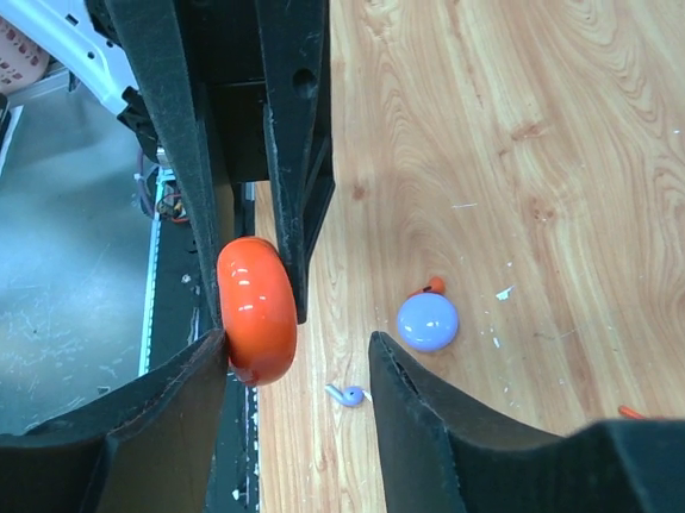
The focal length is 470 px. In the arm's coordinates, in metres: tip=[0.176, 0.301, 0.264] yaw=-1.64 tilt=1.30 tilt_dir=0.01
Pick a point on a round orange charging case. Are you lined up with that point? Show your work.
Round orange charging case: pixel (259, 316)
Where the gripper would land if lowered straight down: (298, 343)
Error right in the image: about -0.006 m
Error up in the image: about 0.004 m
Image right, in the arm's axes = (cos(yaw), sin(yaw)) = (cos(-1.64), sin(-1.64)) = (-0.069, -0.998)
Image up, in the arm's axes = (-sin(yaw), cos(yaw)) = (0.998, -0.069)
Move = error right * image right + error up * image up = -0.006 * (-0.069, -0.998) + 0.004 * (0.998, -0.069) = (0.004, 0.006) m
New position = tip + move = (0.176, 0.301) + (0.004, 0.006) = (0.180, 0.307) m
Distance to move = sqrt(0.004^2 + 0.006^2) = 0.007 m
Lined up (within 0.02 m)? 0.007 < 0.02, so yes
